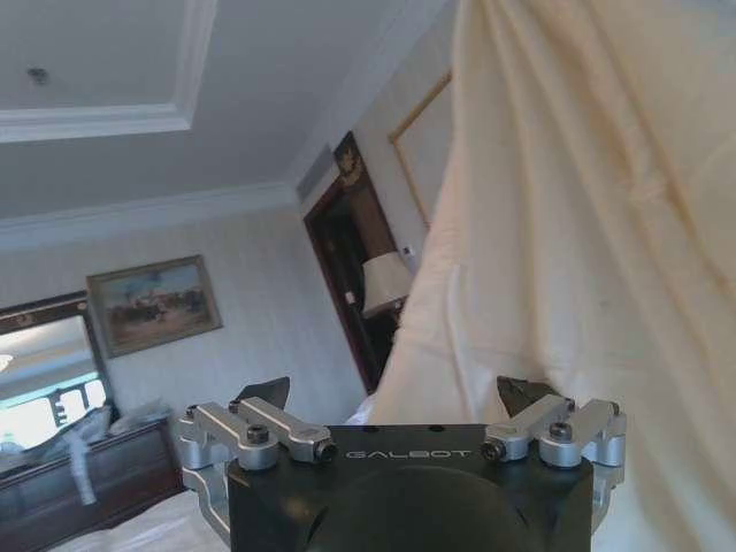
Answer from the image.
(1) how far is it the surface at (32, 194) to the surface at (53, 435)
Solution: Around 1.50 metres.
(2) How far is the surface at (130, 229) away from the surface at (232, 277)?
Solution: Around 0.83 metres.
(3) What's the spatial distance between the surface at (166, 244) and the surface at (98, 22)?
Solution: Around 1.76 metres.
